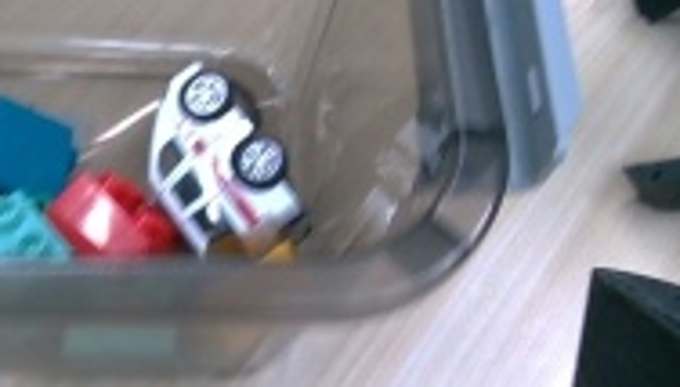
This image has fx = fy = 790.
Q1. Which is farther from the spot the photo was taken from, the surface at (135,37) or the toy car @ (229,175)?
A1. The surface at (135,37)

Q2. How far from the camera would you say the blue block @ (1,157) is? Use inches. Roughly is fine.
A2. 9 inches

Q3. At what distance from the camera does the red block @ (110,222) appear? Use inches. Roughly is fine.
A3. 9 inches

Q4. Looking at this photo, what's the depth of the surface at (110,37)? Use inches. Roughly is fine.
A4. 12 inches

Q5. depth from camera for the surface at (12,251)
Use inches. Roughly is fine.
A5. 8 inches

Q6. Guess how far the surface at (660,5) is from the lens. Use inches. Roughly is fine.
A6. 13 inches

